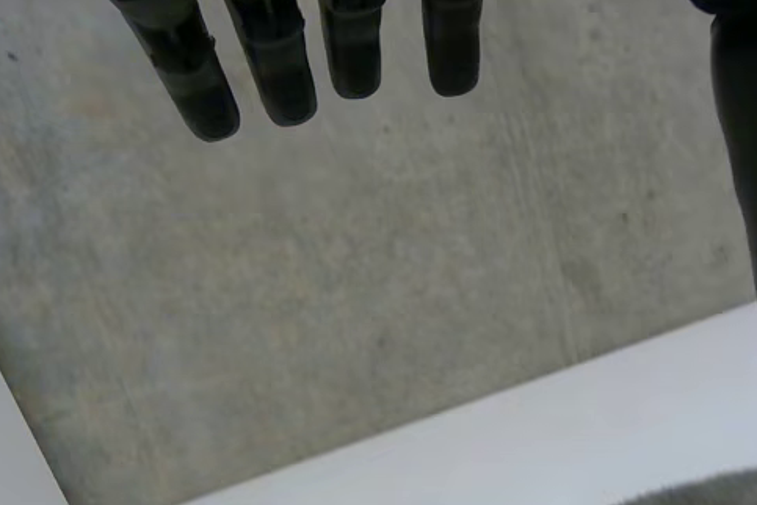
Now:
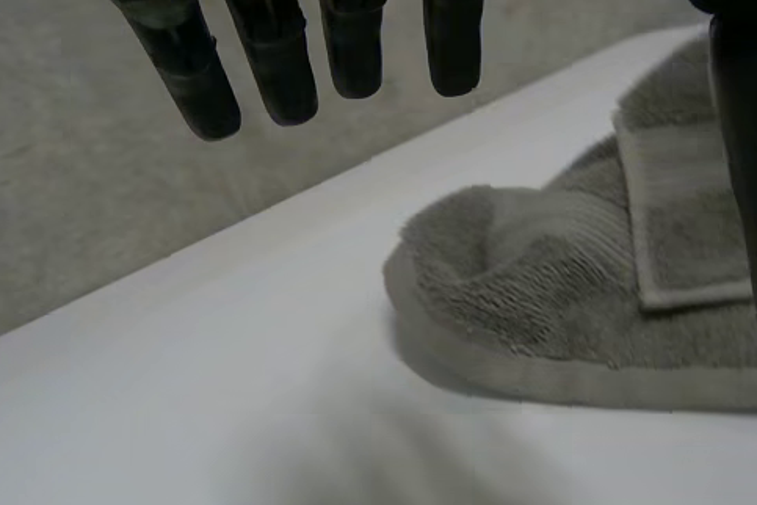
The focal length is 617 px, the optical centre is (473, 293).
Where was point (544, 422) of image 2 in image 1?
out of view
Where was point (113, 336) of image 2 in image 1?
[475, 479]
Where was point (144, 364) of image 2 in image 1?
out of view
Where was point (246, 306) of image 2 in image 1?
[606, 492]
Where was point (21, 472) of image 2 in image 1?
out of view
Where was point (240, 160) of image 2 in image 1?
[579, 313]
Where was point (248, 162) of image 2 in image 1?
[585, 315]
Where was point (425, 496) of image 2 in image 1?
out of view
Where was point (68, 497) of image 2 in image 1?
out of view
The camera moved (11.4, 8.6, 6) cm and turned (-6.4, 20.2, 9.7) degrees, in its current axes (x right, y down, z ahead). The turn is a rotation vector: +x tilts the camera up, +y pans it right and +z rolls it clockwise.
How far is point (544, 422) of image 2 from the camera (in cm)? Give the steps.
Same point in image 1: out of view, so can't triangulate
Depth by eye ≈ 24.5 cm
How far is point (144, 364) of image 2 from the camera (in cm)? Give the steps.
Same point in image 1: out of view, so can't triangulate
Depth by eye ≈ 41.2 cm
